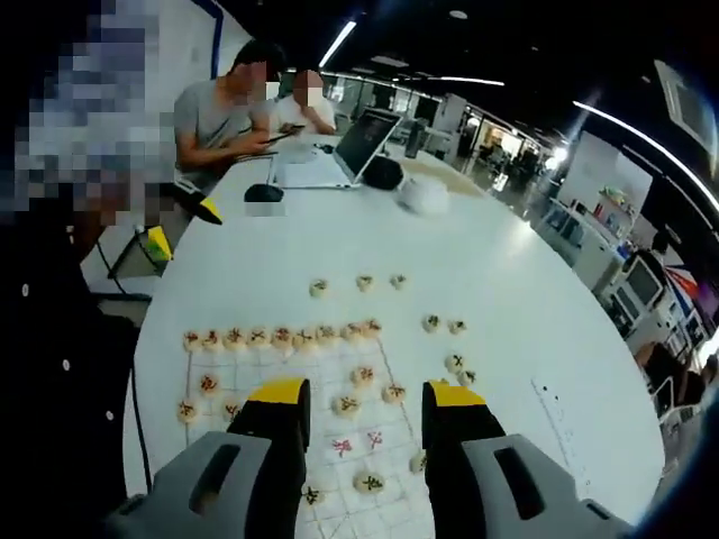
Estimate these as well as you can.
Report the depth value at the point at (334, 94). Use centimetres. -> Roughly 455.7 centimetres.
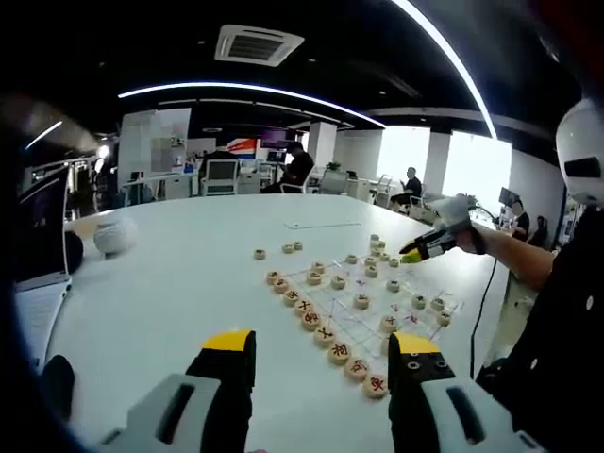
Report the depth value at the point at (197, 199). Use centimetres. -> Roughly 84.9 centimetres.
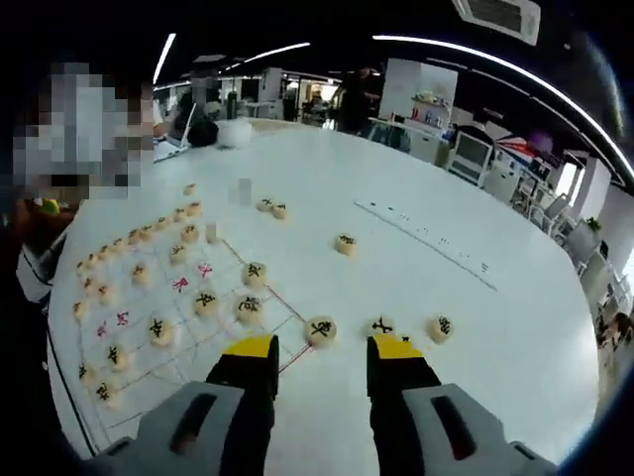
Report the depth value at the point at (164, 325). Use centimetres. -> Roughly 13.5 centimetres.
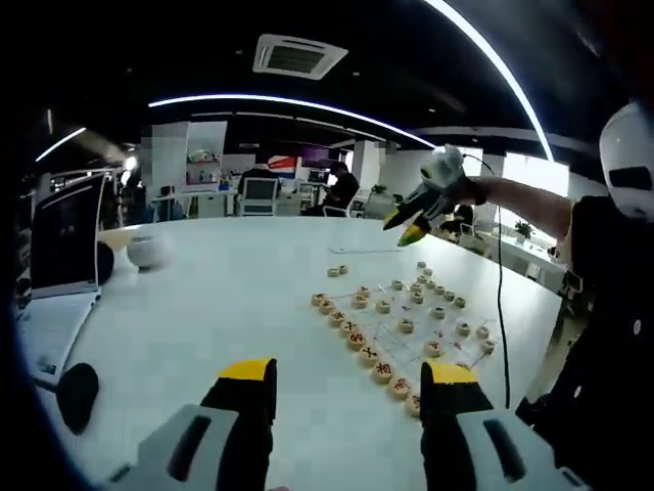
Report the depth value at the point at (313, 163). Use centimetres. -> Roughly 313.1 centimetres.
